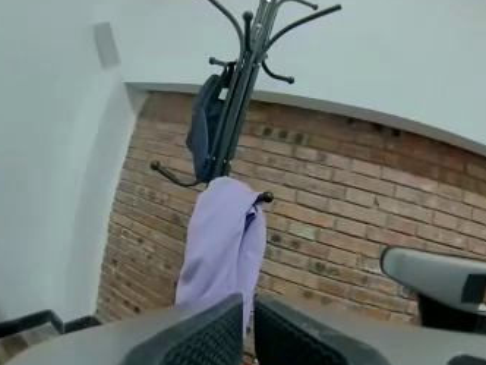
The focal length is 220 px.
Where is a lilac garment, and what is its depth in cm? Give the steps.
Position in the image: (227, 229)
Opposite edges: (185, 244), (261, 261)
Apparent span = √((261 - 185)² + (261 - 244)²) = 78 px
True span ≈ 14.7 cm
Distance from the camera = focal length × true span / apparent span = 220 × 14.7 / 78 = 41.5 cm
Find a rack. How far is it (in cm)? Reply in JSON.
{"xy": [256, 40], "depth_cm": 45.4}
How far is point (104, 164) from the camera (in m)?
1.003
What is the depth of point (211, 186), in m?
0.420
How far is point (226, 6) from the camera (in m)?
0.845
